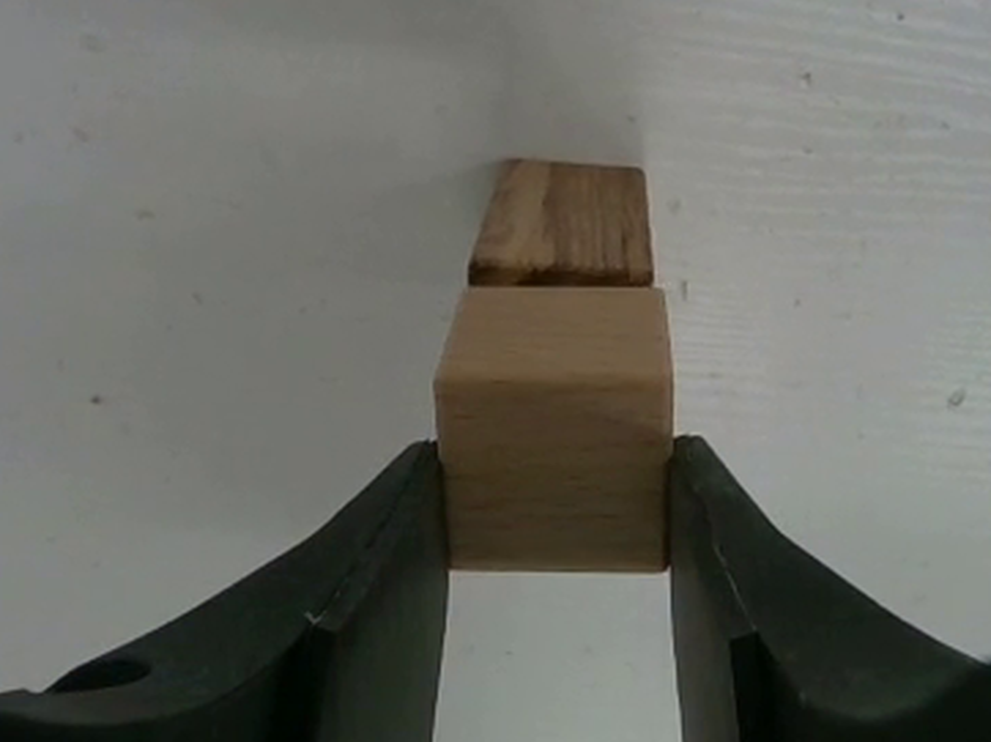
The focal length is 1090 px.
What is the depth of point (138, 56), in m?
0.21
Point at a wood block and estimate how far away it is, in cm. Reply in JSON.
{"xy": [554, 381], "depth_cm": 13.7}
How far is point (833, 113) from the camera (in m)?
0.22
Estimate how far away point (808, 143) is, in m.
0.22
